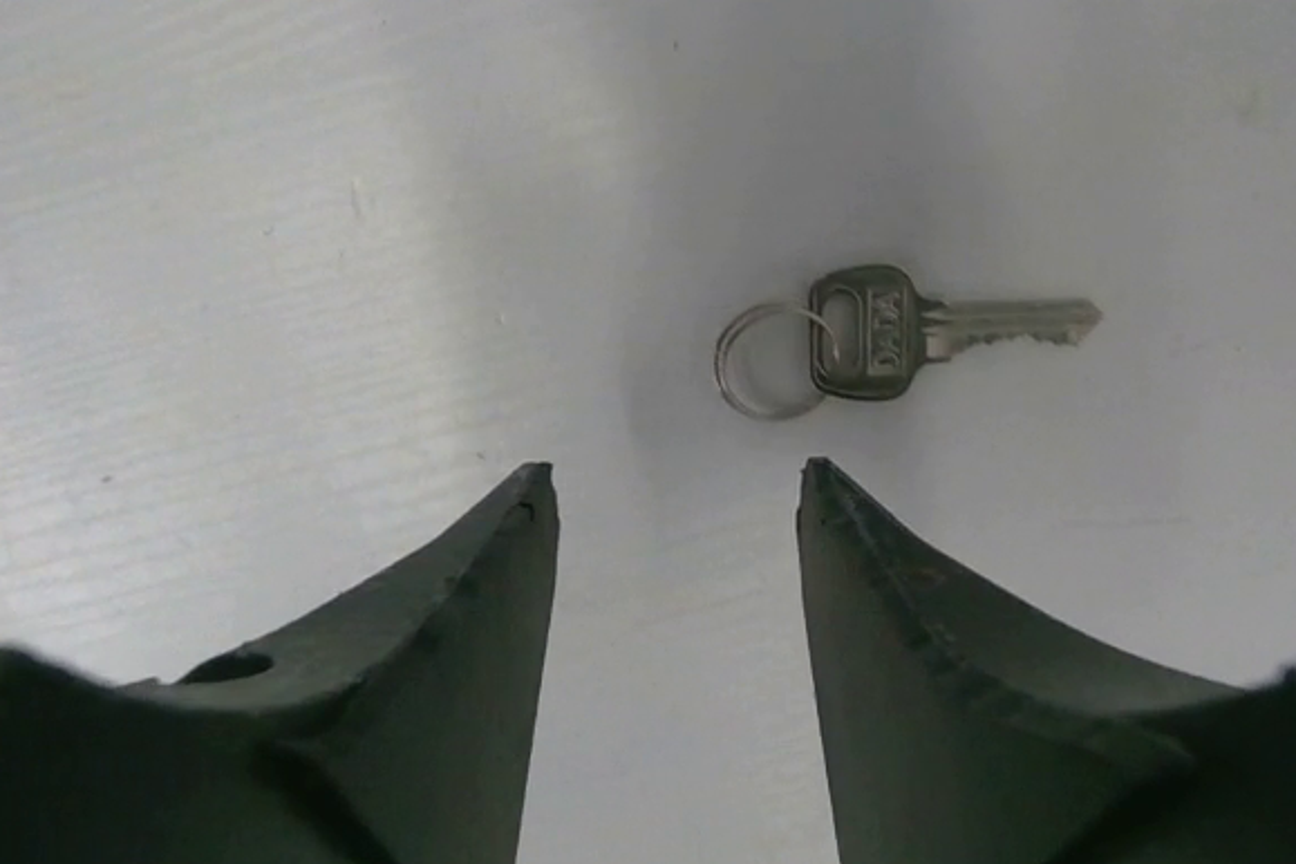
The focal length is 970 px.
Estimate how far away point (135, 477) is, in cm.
19.1
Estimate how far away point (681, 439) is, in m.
0.19
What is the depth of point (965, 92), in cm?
16.9
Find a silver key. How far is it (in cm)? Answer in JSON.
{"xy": [909, 332], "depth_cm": 17.9}
